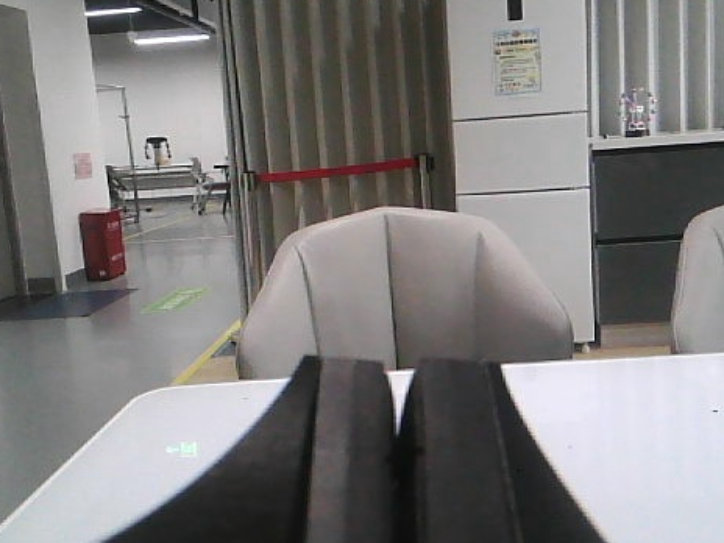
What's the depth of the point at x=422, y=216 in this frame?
122.8 centimeters

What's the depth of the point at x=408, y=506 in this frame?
8.5 centimeters

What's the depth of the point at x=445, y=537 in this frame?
7.7 centimeters

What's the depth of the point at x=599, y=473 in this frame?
62.2 centimeters

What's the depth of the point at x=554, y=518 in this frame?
8.1 centimeters

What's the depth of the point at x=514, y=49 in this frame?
299.1 centimeters

